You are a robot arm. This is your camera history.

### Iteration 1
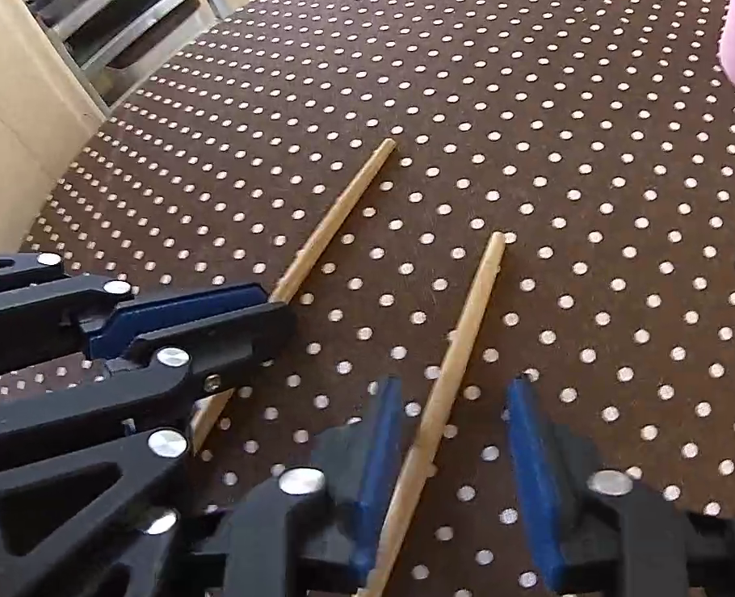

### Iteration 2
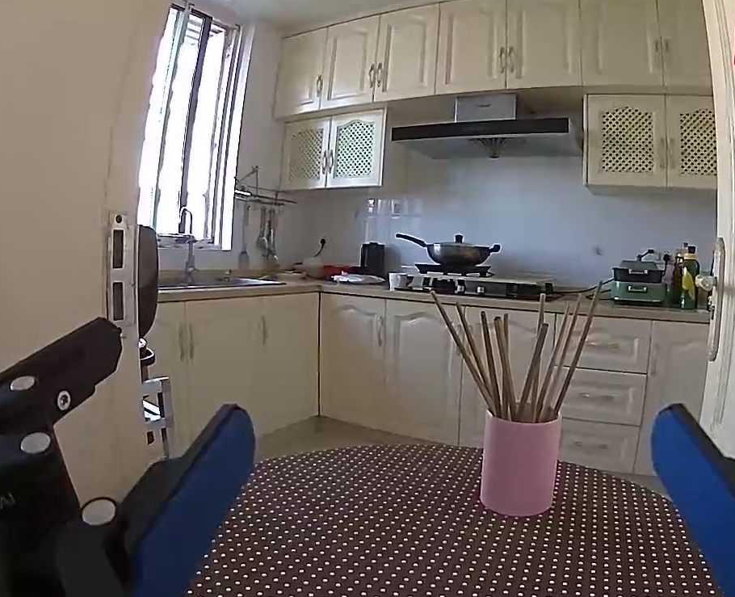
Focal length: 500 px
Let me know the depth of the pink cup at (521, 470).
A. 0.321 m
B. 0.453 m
B.
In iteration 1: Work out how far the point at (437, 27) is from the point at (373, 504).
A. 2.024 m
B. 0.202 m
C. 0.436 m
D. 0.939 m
B.
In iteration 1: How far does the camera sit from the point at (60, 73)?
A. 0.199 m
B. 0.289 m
B.
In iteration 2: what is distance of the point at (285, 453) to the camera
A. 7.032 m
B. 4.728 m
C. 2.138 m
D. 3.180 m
C.
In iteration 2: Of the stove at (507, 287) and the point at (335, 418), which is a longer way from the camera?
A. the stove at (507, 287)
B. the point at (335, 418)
B.
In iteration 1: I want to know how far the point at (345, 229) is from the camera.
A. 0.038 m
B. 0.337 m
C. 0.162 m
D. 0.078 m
C.
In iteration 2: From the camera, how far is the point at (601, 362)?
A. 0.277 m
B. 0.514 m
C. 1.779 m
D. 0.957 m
C.
